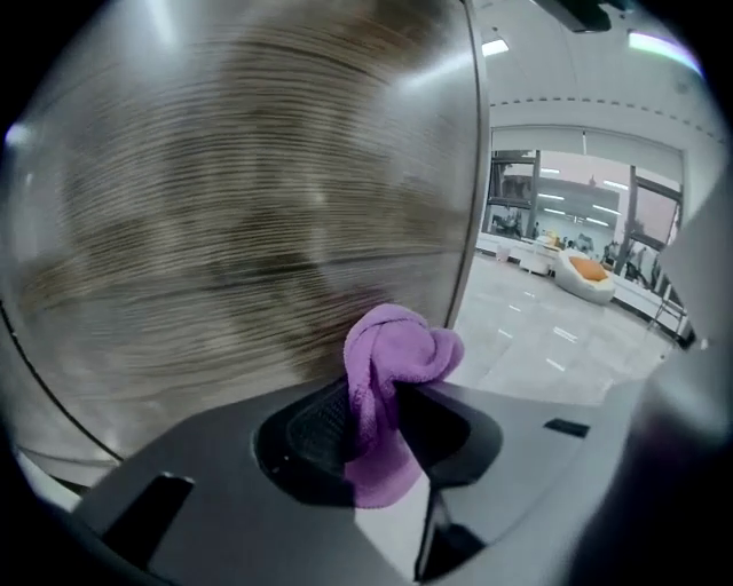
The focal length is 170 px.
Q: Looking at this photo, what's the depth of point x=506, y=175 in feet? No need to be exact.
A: 8 ft
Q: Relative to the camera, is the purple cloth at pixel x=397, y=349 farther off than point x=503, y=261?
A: no
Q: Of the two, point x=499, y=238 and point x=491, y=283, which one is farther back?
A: point x=499, y=238
